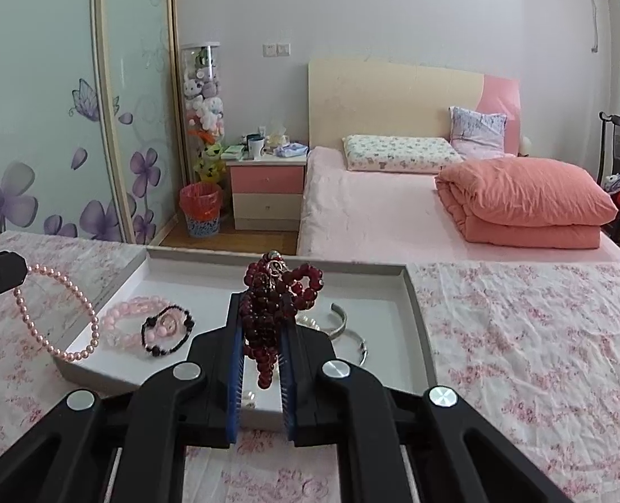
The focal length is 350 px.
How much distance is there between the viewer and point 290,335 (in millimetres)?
95

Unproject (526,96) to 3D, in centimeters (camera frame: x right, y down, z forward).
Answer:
(162.9, -104.9, 198.7)

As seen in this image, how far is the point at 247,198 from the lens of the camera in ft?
6.73

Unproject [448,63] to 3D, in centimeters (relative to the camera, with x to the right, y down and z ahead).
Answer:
(96.8, -119.8, 192.8)

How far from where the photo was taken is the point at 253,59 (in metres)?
1.97

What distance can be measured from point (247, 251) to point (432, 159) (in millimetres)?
1143

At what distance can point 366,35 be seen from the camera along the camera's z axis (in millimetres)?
1871

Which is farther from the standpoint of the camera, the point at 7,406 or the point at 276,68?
the point at 276,68

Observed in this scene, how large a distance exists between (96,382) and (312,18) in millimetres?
2247

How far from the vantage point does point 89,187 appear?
129.0 cm

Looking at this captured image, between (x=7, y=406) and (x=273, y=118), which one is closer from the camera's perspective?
(x=7, y=406)

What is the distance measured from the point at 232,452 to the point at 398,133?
2.16m

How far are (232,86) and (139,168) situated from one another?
2.826 ft

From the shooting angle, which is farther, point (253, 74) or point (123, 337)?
point (253, 74)

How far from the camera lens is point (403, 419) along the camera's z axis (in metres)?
0.07

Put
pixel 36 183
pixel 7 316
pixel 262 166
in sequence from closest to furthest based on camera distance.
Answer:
pixel 7 316, pixel 36 183, pixel 262 166

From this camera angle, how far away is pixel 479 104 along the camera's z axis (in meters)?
1.96

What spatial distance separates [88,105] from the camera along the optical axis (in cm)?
119.2

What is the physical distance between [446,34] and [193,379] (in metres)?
2.46

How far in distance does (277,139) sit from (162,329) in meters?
1.94

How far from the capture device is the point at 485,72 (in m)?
1.93

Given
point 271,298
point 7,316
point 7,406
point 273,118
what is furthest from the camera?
point 273,118

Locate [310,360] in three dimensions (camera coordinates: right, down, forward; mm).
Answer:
(1, 27, 85)
